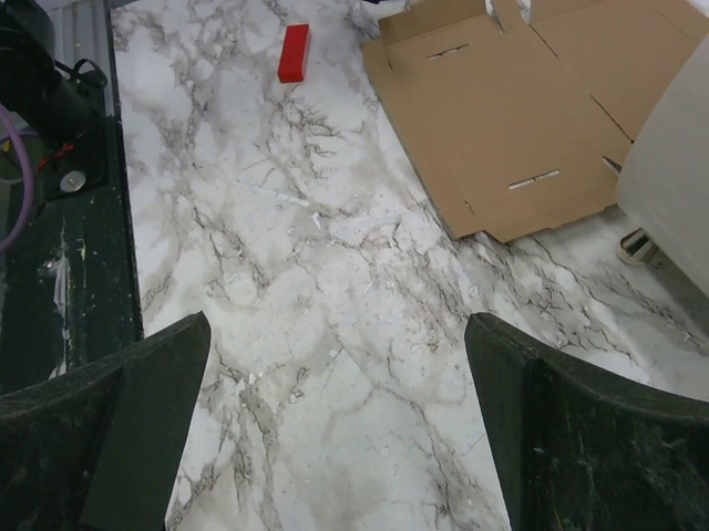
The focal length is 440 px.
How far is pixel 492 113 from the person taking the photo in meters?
0.43

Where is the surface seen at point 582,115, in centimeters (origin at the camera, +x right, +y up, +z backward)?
(21.8, 14.7, -41.8)

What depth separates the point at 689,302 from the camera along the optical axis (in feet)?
1.06

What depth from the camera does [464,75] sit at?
0.47 metres

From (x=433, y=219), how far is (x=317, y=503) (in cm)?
24.4

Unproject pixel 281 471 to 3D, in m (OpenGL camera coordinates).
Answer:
(-0.053, -0.146, -0.311)

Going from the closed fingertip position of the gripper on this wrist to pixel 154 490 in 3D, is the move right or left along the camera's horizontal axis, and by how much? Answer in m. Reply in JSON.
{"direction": "left", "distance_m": 0.043}

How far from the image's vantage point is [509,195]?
388mm

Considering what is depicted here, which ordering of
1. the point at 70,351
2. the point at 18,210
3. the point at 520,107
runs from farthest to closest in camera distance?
the point at 18,210
the point at 520,107
the point at 70,351

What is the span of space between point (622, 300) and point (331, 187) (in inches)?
10.45

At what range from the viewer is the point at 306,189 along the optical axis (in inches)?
16.73

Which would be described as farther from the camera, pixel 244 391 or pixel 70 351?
pixel 70 351

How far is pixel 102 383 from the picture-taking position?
8.7 centimetres

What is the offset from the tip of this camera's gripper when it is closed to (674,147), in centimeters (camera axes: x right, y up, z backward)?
(17.0, 8.0, -7.2)

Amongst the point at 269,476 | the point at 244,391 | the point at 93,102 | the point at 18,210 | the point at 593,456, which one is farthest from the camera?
the point at 93,102

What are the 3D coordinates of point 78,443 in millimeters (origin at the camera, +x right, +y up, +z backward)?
(-50, -32, -78)

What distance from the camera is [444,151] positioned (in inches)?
16.58

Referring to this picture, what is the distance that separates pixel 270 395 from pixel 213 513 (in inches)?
3.49

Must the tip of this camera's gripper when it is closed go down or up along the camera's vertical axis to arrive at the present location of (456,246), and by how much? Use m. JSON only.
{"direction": "up", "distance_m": 0.037}

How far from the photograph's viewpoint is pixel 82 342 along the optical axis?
0.38 metres

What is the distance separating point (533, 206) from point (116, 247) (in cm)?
39.5

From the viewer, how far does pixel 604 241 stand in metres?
0.36

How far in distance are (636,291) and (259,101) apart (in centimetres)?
41.8

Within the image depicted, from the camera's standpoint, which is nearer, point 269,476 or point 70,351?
point 269,476

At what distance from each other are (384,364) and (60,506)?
0.27 m

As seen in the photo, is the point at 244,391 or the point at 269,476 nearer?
the point at 269,476

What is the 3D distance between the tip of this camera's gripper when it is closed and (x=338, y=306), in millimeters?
215
